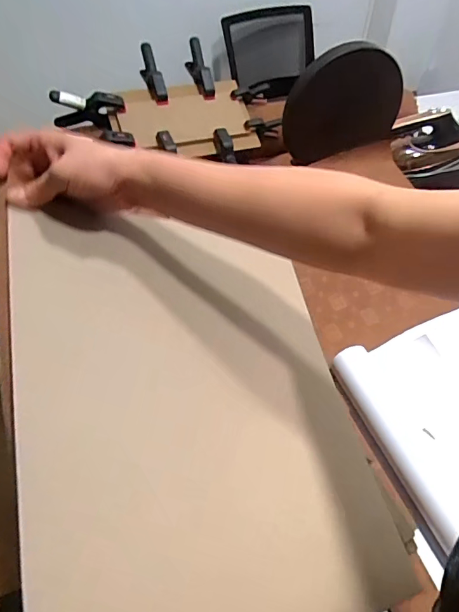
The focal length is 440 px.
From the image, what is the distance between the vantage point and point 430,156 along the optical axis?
1.088 meters

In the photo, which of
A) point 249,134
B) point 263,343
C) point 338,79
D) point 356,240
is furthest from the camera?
point 249,134

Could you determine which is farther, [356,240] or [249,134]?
[249,134]

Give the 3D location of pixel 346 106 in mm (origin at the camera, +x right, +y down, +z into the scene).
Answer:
(255, -433, 947)

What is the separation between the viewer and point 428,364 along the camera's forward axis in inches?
29.62

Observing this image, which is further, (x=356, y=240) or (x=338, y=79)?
(x=338, y=79)

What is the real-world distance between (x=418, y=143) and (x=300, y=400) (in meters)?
0.909

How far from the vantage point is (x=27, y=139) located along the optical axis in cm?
41.2

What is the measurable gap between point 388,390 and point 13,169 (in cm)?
62.6

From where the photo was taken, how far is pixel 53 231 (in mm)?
426

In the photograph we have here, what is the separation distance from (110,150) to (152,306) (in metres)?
0.154

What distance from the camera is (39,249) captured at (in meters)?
0.414

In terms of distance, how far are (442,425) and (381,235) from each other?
485 millimetres

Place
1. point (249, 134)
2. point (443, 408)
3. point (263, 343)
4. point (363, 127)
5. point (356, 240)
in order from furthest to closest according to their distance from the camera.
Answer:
point (249, 134) > point (363, 127) > point (443, 408) > point (263, 343) > point (356, 240)

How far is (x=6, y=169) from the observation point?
16.35 inches

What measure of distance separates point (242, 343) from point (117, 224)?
18.4cm

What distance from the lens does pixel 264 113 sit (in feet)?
4.057

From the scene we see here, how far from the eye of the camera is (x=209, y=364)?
1.542 feet

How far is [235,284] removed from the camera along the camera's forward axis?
1.679 ft

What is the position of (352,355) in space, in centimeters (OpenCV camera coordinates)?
(21.0, 8.5, 74.0)

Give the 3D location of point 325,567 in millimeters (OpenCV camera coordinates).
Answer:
(88, 239, 392)

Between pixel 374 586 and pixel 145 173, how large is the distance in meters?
0.432
